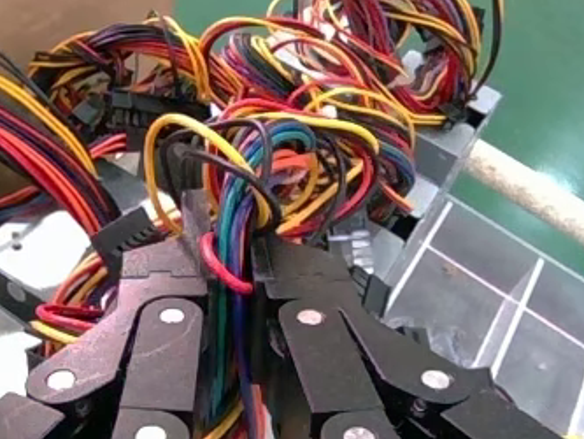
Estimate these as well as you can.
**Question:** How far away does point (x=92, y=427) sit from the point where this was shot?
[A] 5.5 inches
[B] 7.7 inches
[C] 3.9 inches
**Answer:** C

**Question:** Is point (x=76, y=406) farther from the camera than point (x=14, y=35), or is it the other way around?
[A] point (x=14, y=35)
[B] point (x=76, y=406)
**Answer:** A

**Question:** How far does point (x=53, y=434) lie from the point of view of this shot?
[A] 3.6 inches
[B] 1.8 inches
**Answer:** A

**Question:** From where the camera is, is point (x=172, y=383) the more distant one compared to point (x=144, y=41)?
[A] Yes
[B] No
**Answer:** B

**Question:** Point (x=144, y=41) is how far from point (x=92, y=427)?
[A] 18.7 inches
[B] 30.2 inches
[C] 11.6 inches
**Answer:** C

